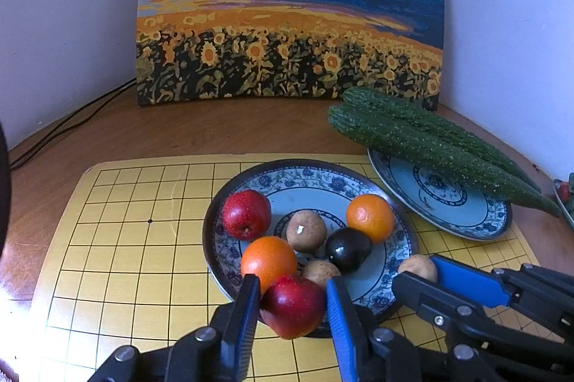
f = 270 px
If the red apple at x=246, y=213 tows the dark plum at x=347, y=249 behind it, which way is the pair heading in the image, right or left?
left
Put a dot at the midpoint of the dark plum at x=347, y=249 and the red apple at x=246, y=213: is the dark plum at x=347, y=249 to the dot's left or right?
right
Rejecting the object shown lower in the frame, which of the brown fruit at x=418, y=267 or the sunflower painting at x=289, y=14 would be chosen?
the sunflower painting
If the sunflower painting at x=289, y=14 were exchanged with the brown fruit at x=418, y=267, would the sunflower painting at x=289, y=14 have to travel rightward in the camera's view?
yes
